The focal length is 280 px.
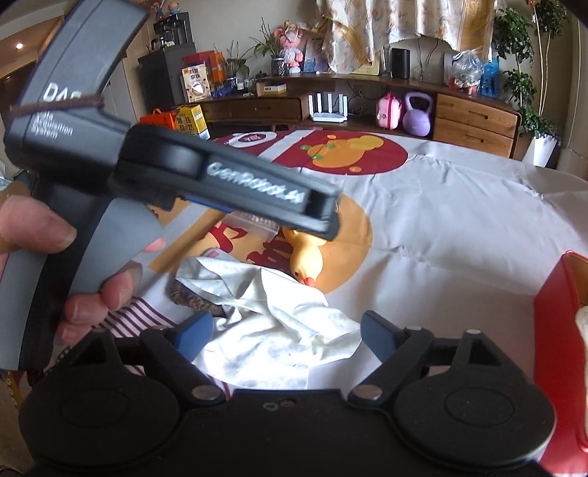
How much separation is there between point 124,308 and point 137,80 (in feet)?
9.495

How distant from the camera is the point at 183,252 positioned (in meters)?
0.285

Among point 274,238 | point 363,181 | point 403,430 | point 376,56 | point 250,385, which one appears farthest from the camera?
point 376,56

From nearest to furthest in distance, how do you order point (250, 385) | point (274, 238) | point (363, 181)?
1. point (250, 385)
2. point (274, 238)
3. point (363, 181)

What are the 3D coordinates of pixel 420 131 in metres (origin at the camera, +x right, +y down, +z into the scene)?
(0.747, -0.672, 1.318)

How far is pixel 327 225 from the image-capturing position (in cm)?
10.8

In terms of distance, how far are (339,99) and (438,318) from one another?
5.744ft

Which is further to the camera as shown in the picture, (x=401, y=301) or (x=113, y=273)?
(x=401, y=301)

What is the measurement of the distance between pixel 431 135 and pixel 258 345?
1580mm

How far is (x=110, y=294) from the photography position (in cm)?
10.8

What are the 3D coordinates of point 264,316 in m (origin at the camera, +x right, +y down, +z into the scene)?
(-0.017, 0.048, 0.193)

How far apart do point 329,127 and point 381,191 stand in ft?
4.726

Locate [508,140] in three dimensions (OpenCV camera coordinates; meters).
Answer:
(1.205, -0.602, 1.049)

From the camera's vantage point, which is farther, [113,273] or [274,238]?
[274,238]

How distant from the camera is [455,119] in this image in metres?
1.164

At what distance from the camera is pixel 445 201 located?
31.7 centimetres

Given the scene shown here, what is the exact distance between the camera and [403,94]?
1311 mm

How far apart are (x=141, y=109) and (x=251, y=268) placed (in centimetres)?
293.0

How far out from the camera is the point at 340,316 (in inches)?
7.85

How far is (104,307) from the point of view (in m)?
0.108

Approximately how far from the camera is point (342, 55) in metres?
1.404

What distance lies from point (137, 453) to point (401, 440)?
0.054 m

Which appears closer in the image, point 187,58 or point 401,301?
point 401,301
